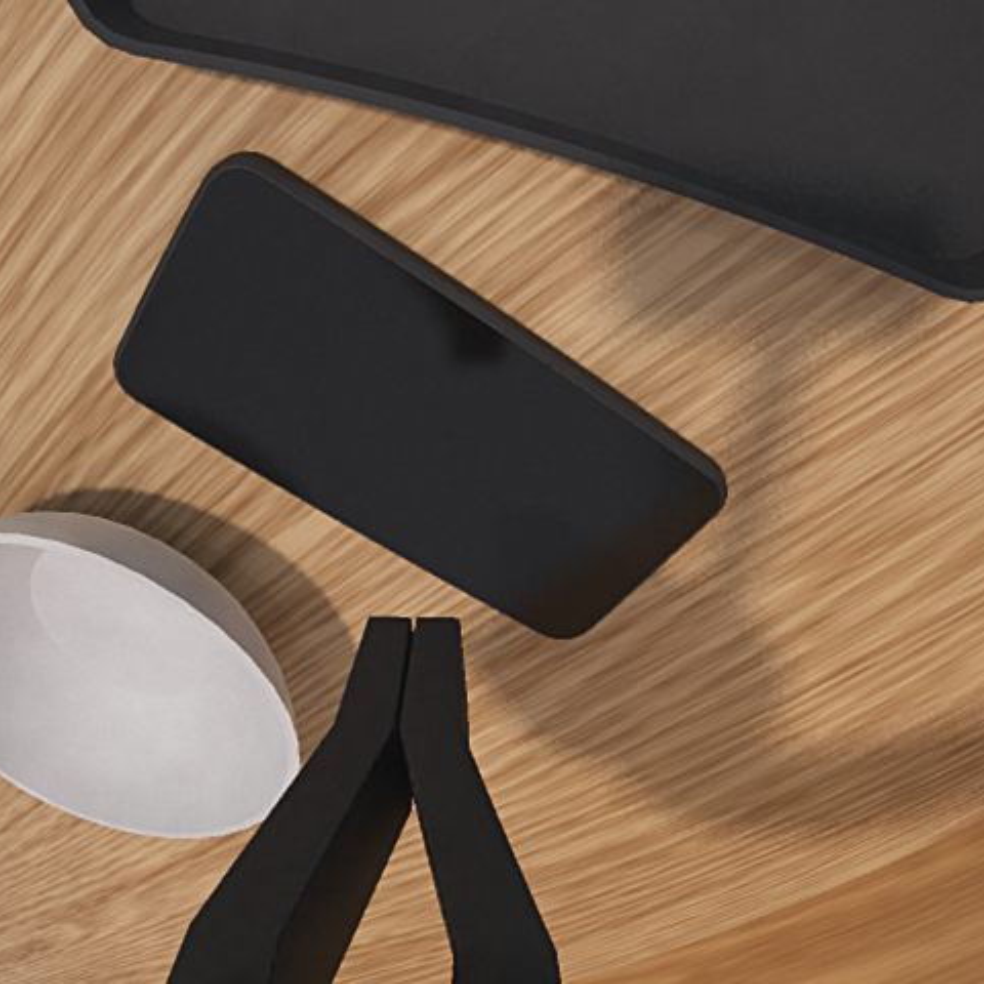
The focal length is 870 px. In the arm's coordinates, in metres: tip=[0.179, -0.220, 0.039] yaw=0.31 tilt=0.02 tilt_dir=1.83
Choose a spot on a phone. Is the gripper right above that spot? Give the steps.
Phone: pixel (406, 404)
Where the gripper would land: (453, 451)
Gap right in the picture ≈ -0.010 m
Gap up in the picture ≈ 0.013 m
Picture right, in the arm's axes = (cos(yaw), sin(yaw)) = (cos(0.31), sin(0.31)) = (0.952, 0.305)
Picture up, in the arm's axes = (-sin(yaw), cos(yaw)) = (-0.305, 0.952)
Move = gap right × picture right + gap up × picture up = -0.010 × (0.952, 0.305) + 0.013 × (-0.305, 0.952) = (-0.013, 0.009) m
Target = tip + move = (0.179, -0.220) + (-0.013, 0.009) = (0.166, -0.211) m
Length of the move = √((-0.013)² + 0.009²) = 0.016 m
Lined up (within 0.02 m)? 0.016 < 0.02, so yes
